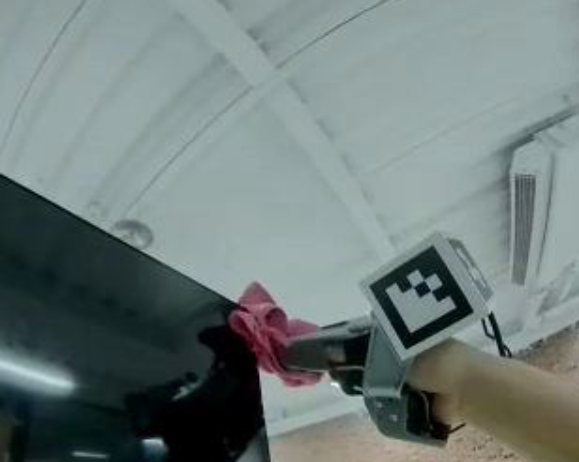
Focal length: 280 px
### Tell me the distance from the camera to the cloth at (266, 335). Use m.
roughly 0.25 m

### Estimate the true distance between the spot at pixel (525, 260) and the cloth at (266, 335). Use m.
roughly 2.41 m

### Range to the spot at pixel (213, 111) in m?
roughly 1.27 m

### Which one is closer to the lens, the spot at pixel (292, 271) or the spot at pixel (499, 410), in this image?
the spot at pixel (499, 410)

